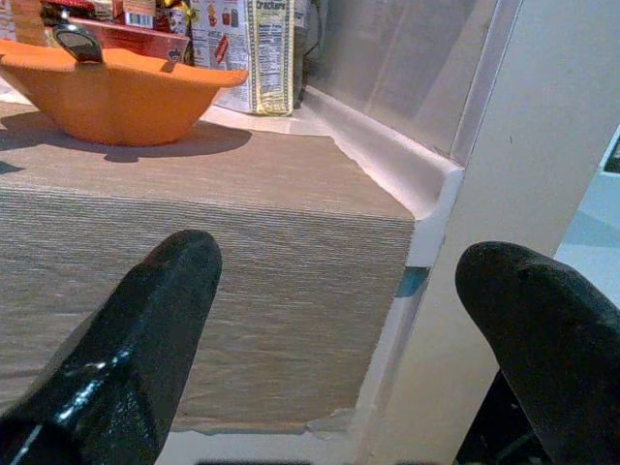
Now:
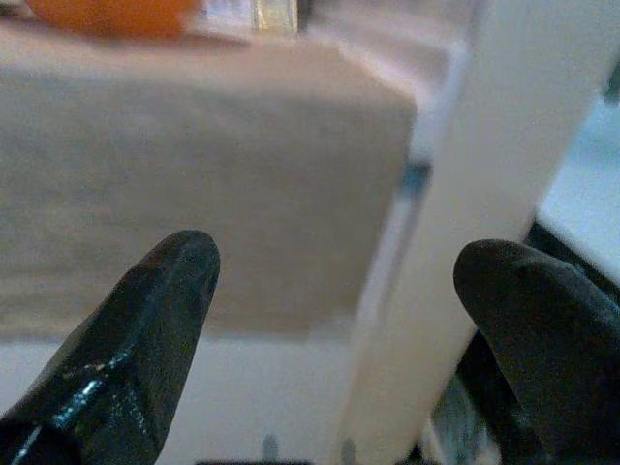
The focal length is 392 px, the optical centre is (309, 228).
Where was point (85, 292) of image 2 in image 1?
hidden
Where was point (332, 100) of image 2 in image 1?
[334, 212]
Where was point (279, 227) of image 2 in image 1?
[279, 328]
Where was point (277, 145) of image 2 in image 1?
[280, 254]
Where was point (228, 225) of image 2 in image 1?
[228, 327]
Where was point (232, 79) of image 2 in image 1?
[237, 194]
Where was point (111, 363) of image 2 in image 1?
on the gripper
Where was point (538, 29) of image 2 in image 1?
[523, 149]
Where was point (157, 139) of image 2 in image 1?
hidden
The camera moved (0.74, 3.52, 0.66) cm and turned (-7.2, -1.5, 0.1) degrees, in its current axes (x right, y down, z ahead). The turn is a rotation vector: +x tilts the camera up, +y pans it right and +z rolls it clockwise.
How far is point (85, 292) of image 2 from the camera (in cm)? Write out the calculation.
In image 1: hidden, so can't triangulate
Depth ≈ 28.4 cm
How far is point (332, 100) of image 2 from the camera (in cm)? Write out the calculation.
In image 1: (334, 212)
Lens distortion: small
With the camera's turn undone = (334, 212) rotated by (7.2, 1.5, -0.1) degrees = (345, 162)
Shift in y = 162 − 100 = 62 px
Pixels from centre = 162 − 228 = -66 px
Depth = (focal length × move down − pixels from centre × move ahead) / shift = (392 × 3.52 − (-66) × 0.66) / 62 = (1379.84 − (-43.56)) / 62 = 1423.4 / 62 = 23.0 cm
